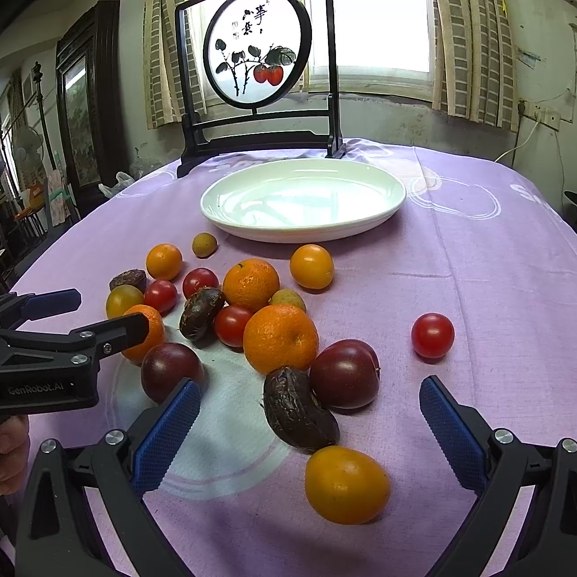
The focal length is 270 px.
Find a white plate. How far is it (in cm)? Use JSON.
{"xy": [298, 199], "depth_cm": 34.6}
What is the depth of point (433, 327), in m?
0.161
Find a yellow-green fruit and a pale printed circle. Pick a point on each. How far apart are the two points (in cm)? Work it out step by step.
Yellow-green fruit: at (293, 295), depth ≈ 19.0 cm
Pale printed circle: at (229, 449), depth ≈ 13.4 cm
Difference across the image ≈ 9.4 cm
Depth difference = 19.0 − 13.4 = 5.6 cm
Total distance = √(difference across the image² + depth difference²) = √(9.4² + 5.6²) = 10.9 cm
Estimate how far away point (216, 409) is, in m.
0.152
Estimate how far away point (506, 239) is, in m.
0.265
